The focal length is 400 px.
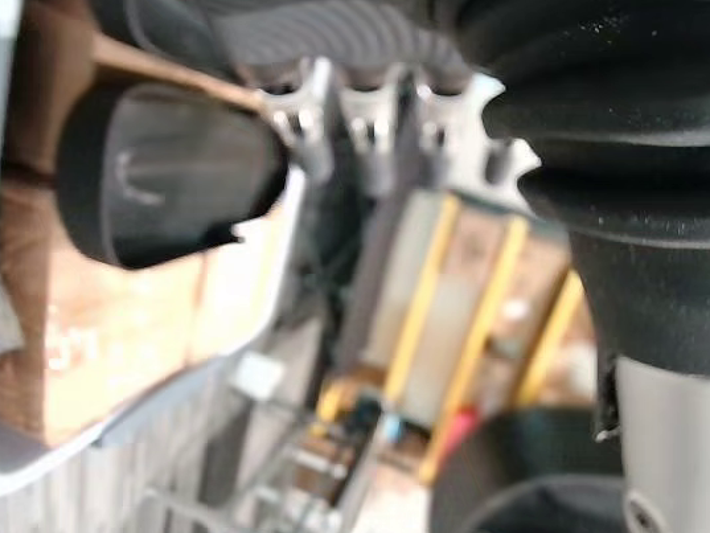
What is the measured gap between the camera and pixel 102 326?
0.353 metres

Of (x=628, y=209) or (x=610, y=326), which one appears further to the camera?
(x=610, y=326)

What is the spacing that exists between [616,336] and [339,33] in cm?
9.7

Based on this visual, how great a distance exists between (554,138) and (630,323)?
48 millimetres

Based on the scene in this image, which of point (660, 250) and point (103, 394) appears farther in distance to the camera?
point (103, 394)

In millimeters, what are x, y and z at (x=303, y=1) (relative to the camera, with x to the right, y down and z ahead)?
(-10, -54, 84)

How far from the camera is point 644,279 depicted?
0.253 feet

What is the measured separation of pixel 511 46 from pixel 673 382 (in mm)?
84

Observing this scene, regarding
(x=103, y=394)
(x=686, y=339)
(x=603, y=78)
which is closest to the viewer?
(x=603, y=78)

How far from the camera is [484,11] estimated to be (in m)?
0.064

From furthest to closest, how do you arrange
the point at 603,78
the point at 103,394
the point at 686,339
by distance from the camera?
the point at 103,394 > the point at 686,339 > the point at 603,78

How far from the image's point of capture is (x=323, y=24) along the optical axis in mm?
89

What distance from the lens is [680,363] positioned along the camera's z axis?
86mm

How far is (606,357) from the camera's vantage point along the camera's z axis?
102mm

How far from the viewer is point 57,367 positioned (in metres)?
0.331

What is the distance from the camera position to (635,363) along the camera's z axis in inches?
3.78

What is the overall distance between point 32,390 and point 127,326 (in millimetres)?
77

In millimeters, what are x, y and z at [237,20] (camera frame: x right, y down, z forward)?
(-26, -55, 92)

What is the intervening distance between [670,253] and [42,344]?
38.2 centimetres

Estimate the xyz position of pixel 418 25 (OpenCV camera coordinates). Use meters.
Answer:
(0.013, -0.047, 0.078)

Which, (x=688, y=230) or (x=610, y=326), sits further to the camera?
(x=610, y=326)

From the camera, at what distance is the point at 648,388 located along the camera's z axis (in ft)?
0.310

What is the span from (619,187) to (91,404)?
428 millimetres
